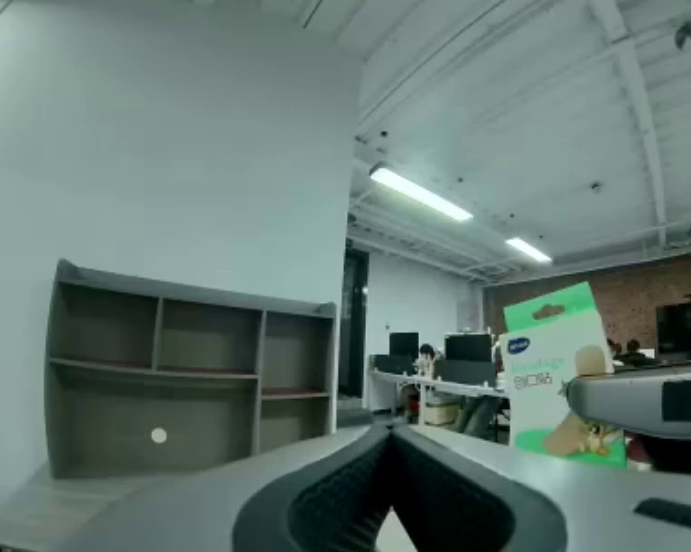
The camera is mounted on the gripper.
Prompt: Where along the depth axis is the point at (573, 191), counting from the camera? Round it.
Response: About 246 centimeters.

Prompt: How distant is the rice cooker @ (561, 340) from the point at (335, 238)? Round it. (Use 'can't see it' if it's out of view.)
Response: can't see it

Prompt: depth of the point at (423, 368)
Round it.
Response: About 326 centimeters.

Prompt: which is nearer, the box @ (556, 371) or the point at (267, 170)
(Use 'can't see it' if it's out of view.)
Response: The box @ (556, 371).

